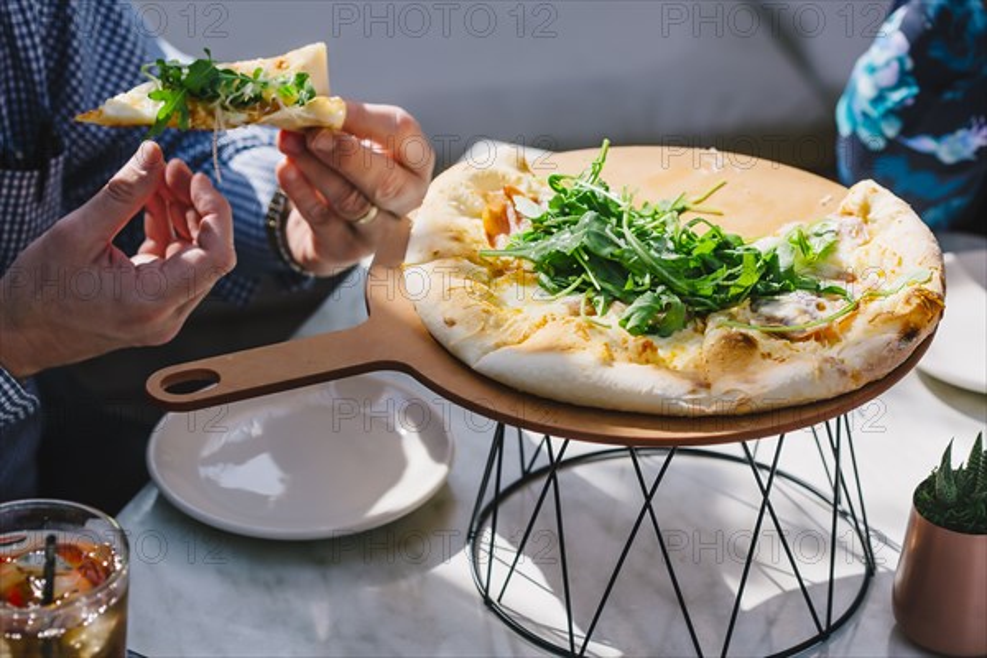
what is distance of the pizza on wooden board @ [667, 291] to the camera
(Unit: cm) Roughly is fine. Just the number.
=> 105
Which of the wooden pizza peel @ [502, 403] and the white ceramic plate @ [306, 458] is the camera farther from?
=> white ceramic plate
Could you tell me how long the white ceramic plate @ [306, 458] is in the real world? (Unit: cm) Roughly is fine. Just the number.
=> 18
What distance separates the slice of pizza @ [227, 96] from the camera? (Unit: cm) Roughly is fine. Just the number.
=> 122
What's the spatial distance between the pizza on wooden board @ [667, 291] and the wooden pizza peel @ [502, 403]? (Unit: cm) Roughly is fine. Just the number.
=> 13
